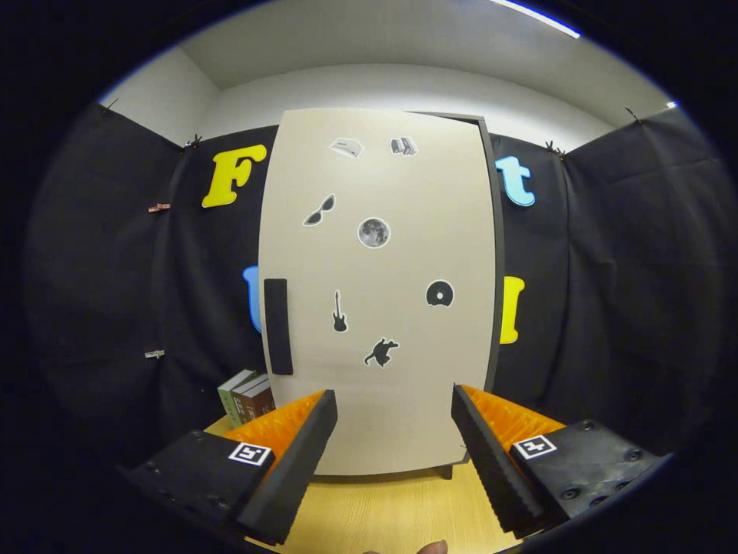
estimated 3D distance, point [227, 165] to point [270, 125]	9.3 inches
camera-to-point [582, 387] distance	25.2 inches
closer: point [257, 434] or point [508, 165]	point [257, 434]
point [513, 216]–point [257, 434] distance	39.2 inches
estimated depth of point [227, 165]	29.5 inches
point [513, 216] distance from viewpoint	31.8 inches
Euclidean distance point [508, 165] to point [587, 237]	18.0 inches
distance from camera to point [270, 125]	29.5 inches
